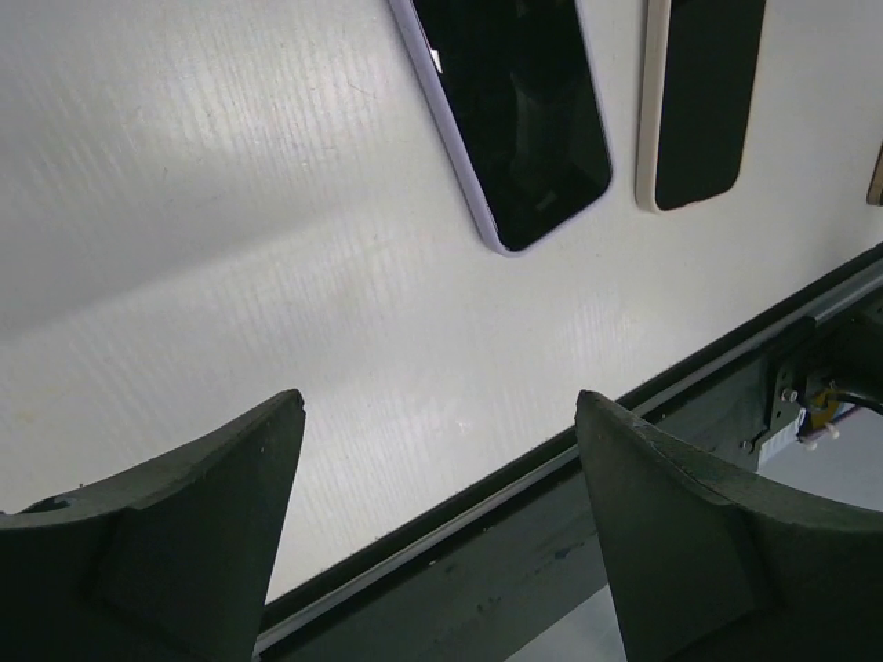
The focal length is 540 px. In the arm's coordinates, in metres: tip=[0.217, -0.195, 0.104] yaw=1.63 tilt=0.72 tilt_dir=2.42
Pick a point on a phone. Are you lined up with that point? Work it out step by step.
Phone: pixel (504, 72)
Spot straight below the gripper: (324, 308)
Error right in the picture ≈ 0.076 m
Error up in the picture ≈ 0.089 m
Picture right, in the arm's axes = (cos(yaw), sin(yaw)) = (cos(1.63), sin(1.63)) = (-0.059, 0.998)
Picture up, in the arm's axes = (-sin(yaw), cos(yaw)) = (-0.998, -0.059)
Move = error right · picture right + error up · picture up = 0.076 · (-0.059, 0.998) + 0.089 · (-0.998, -0.059) = (-0.093, 0.071) m
Goal = tip + move = (0.217, -0.195) + (-0.093, 0.071) = (0.124, -0.124) m
Length of the move = √((-0.093)² + 0.071²) = 0.117 m
Lined up (within 0.02 m)? 0.117 ≥ 0.02, so no
